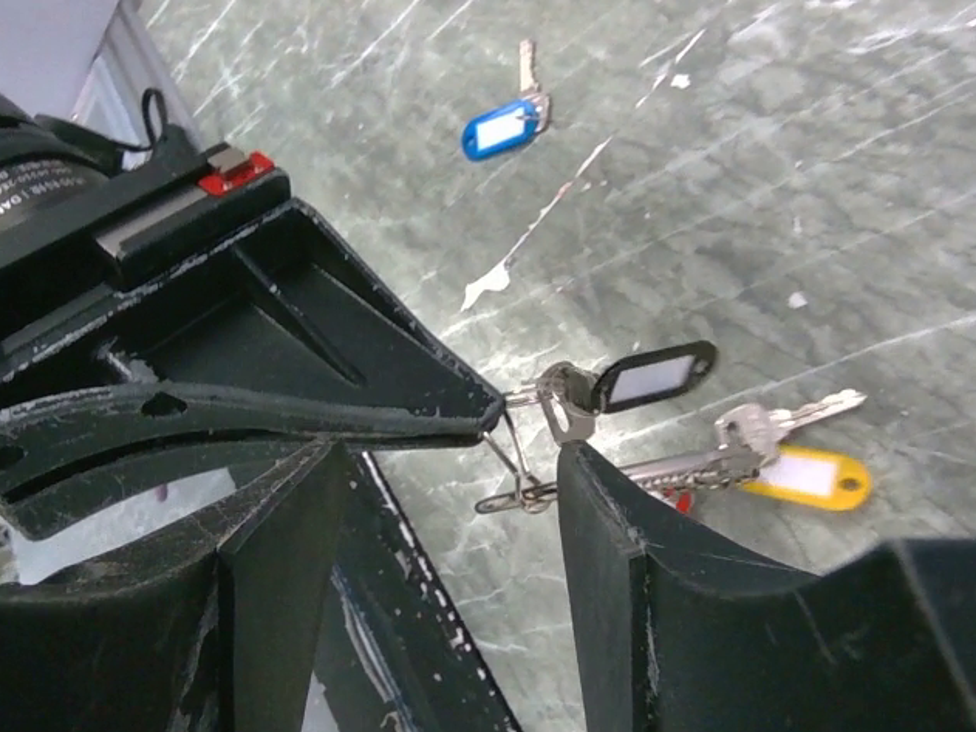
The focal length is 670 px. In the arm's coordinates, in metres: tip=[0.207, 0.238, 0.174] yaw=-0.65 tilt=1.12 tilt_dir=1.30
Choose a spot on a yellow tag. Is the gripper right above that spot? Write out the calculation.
Yellow tag: pixel (814, 478)
Spot straight below the gripper: (708, 451)
Error right in the picture ≈ 0.039 m
Error up in the picture ≈ -0.010 m
Picture right, in the arm's axes = (cos(yaw), sin(yaw)) = (cos(-0.65), sin(-0.65)) = (0.796, -0.605)
Picture up, in the arm's axes = (-sin(yaw), cos(yaw)) = (0.605, 0.796)
Move = error right · picture right + error up · picture up = 0.039 · (0.796, -0.605) + (-0.010) · (0.605, 0.796) = (0.025, -0.032) m
Goal = tip + move = (0.207, 0.238) + (0.025, -0.032) = (0.232, 0.206) m
Length of the move = √(0.025² + (-0.032)²) = 0.041 m
Lined up (within 0.02 m)? 0.041 ≥ 0.02, so no
